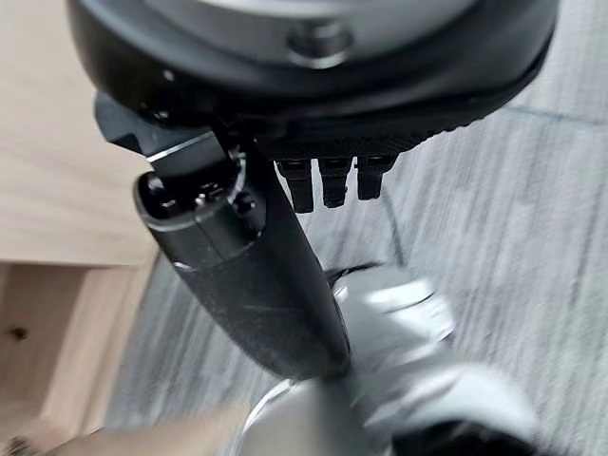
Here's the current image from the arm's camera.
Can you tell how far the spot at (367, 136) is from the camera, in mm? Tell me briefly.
The depth of the spot at (367, 136) is 60 mm.

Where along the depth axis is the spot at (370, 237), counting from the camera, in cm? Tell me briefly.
The camera is separated from the spot at (370, 237) by 59.5 cm.

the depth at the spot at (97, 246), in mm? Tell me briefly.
The spot at (97, 246) has a depth from the camera of 516 mm.

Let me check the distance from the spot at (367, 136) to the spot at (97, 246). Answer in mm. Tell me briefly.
Measured in 3D, the distance from the spot at (367, 136) to the spot at (97, 246) is 595 mm.

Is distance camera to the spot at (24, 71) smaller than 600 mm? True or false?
true

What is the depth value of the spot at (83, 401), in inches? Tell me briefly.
The depth of the spot at (83, 401) is 23.9 in.

